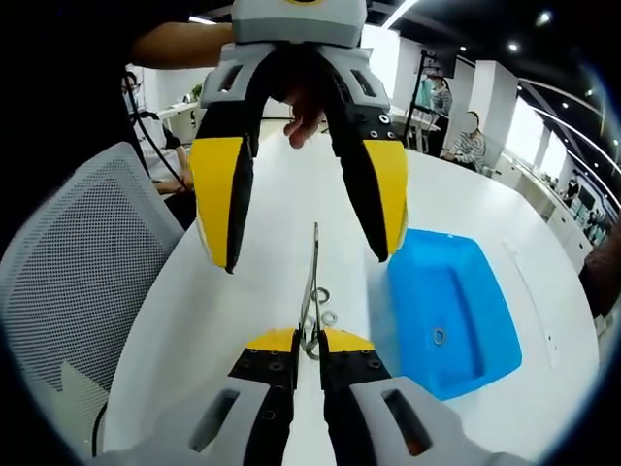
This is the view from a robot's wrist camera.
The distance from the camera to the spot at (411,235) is 199 mm.
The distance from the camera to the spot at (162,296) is 170 mm.
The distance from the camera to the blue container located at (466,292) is 193 mm.
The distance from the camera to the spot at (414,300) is 148 mm.
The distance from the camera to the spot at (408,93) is 2903 mm.
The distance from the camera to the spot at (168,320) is 153 mm.
